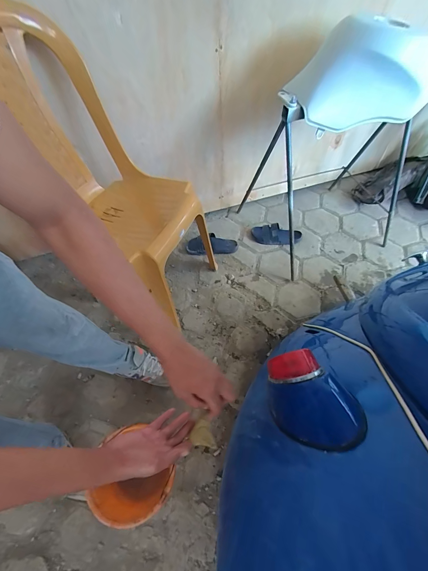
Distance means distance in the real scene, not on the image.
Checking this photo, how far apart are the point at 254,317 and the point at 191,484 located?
26.05 inches

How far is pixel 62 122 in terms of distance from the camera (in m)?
1.083

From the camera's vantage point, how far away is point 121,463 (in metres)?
0.353

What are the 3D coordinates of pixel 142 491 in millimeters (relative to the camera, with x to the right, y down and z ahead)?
(-230, 672, 777)

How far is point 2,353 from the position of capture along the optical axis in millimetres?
1081

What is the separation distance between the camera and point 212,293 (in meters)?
1.217

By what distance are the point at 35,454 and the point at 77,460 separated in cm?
5.2

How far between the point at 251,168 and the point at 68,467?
4.261 feet

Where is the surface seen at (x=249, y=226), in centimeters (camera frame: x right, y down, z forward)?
(19.0, -28.8, 145.3)

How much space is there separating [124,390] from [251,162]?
1.120 m

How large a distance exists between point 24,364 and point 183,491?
79.1 centimetres

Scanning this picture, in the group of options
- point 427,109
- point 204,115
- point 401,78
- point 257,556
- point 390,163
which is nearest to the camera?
point 257,556

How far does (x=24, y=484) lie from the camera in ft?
0.973

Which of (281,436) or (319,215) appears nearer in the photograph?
(281,436)

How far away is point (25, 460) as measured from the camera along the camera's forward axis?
0.312 meters

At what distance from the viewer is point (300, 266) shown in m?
1.283

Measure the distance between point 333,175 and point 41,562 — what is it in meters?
1.951

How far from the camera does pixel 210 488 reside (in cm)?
76.3

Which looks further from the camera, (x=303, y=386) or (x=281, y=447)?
(x=303, y=386)

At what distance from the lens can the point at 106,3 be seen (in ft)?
3.008

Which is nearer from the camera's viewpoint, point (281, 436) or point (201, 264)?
point (281, 436)

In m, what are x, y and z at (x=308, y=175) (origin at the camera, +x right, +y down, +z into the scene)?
(0.493, -0.547, 1.459)

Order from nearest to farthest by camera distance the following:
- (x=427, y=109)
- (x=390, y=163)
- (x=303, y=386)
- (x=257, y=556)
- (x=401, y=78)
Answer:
1. (x=257, y=556)
2. (x=303, y=386)
3. (x=401, y=78)
4. (x=427, y=109)
5. (x=390, y=163)
